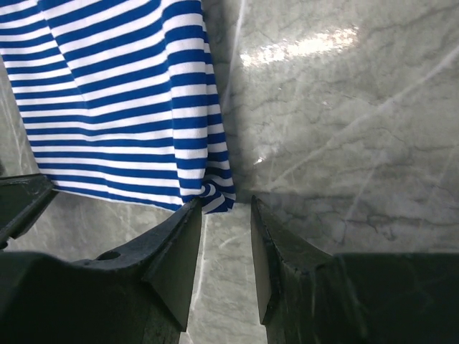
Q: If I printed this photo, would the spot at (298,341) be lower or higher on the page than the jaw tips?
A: The spot at (298,341) is lower in the photo.
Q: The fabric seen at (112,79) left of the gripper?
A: Yes.
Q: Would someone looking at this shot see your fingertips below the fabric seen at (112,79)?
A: Yes.
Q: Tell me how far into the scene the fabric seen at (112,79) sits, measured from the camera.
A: The distance from the camera to the fabric seen at (112,79) is 16.5 cm.
